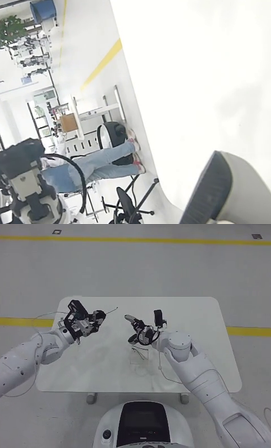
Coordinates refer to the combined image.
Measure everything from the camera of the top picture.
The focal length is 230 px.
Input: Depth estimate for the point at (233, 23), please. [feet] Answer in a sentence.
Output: I'd estimate 1.0ft.
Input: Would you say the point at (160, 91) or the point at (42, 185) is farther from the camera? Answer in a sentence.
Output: I think the point at (160, 91).
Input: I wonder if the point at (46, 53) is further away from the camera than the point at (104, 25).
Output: Yes
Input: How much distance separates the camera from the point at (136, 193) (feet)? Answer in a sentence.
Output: The point at (136, 193) sits about 10.7ft away.
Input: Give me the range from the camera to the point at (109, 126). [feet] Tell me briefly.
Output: Estimated at 9.6ft.
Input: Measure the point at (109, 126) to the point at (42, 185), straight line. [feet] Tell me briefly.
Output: 9.0ft or so.
